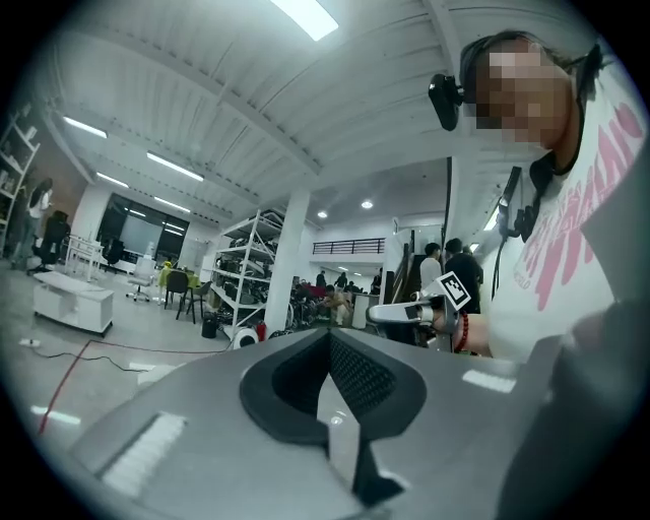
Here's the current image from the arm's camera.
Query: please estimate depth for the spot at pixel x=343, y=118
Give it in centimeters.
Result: about 142.6 centimeters
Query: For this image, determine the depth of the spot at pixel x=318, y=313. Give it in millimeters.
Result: about 3148 millimeters
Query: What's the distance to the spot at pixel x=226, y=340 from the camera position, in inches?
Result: about 74.4 inches
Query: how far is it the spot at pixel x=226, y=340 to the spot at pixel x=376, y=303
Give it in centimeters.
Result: about 293.9 centimeters
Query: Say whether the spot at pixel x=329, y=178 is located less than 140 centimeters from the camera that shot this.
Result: no
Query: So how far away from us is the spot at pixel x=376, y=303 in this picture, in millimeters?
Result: about 3241 millimeters
